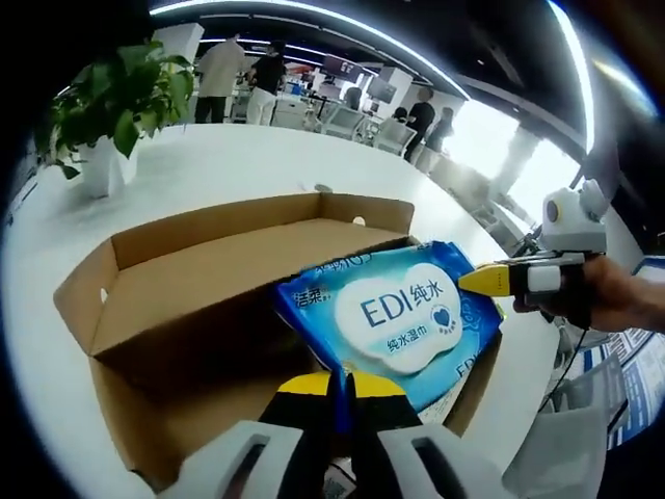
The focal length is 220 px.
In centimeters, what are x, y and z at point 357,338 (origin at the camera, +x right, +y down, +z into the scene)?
(0.8, 3.8, 11.7)

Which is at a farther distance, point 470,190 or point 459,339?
point 470,190

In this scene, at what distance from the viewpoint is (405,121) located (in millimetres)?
2243

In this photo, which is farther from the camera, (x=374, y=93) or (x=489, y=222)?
(x=374, y=93)

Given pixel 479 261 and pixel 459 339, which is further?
pixel 479 261

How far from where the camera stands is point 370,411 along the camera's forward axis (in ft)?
0.233

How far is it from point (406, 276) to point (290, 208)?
19.4 cm

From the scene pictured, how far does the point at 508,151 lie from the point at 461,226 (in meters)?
4.159

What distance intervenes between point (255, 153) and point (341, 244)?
0.456 meters

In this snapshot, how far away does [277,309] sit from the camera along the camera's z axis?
12.3 cm

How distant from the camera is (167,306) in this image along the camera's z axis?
97mm

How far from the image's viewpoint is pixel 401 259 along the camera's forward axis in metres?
0.161

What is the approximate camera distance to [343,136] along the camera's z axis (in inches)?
90.38

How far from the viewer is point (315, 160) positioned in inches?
21.91

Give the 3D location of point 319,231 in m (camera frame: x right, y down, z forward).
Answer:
(-0.026, -0.043, 0.242)

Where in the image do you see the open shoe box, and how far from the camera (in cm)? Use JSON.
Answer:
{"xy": [208, 260], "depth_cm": 16.1}

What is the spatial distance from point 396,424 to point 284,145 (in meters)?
0.716

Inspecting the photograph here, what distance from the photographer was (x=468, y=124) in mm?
3295
